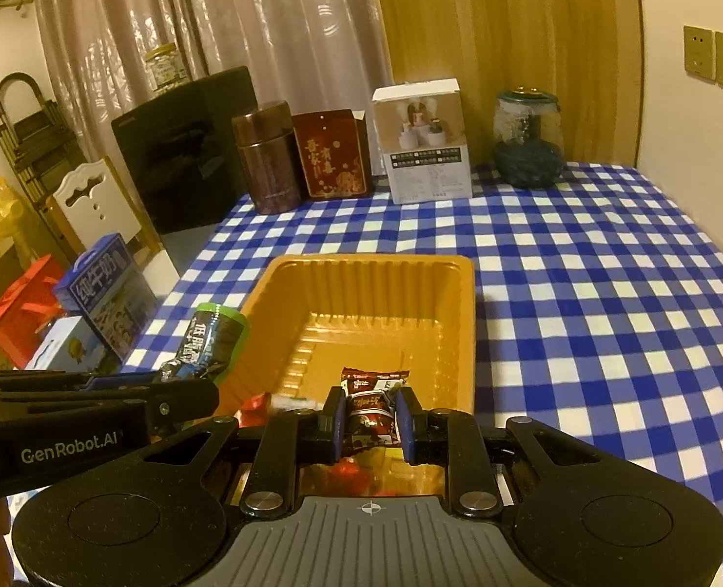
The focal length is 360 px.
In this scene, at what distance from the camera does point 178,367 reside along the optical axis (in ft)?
0.550

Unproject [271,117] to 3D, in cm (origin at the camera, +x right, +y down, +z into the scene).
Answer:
(-15.6, -30.5, 56.3)

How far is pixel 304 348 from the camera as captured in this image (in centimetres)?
38.1

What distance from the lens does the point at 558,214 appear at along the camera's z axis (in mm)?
494

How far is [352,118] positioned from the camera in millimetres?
543

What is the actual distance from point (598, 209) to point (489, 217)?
19.2 centimetres

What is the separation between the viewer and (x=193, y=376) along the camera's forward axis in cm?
16.5

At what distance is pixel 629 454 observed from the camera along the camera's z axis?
0.694 ft

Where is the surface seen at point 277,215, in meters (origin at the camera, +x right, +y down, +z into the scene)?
(-0.153, -0.143, 0.644)

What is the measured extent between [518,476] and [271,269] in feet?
1.154

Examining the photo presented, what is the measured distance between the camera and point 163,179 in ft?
2.743

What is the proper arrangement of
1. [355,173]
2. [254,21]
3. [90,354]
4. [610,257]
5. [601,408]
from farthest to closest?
1. [254,21]
2. [90,354]
3. [355,173]
4. [610,257]
5. [601,408]

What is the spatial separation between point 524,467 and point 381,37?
1.549 m

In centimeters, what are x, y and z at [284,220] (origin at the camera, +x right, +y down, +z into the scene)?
(-13.5, -12.8, 62.2)

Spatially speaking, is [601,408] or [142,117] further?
[142,117]

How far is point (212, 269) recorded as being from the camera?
542mm

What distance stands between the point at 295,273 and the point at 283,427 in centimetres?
32.7

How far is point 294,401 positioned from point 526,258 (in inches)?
12.79

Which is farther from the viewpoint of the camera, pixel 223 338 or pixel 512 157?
pixel 512 157

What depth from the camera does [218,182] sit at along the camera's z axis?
0.833 metres

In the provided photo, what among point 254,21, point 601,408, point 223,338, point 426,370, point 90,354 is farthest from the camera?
point 254,21

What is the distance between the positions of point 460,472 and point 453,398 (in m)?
0.192

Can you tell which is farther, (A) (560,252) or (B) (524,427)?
(A) (560,252)
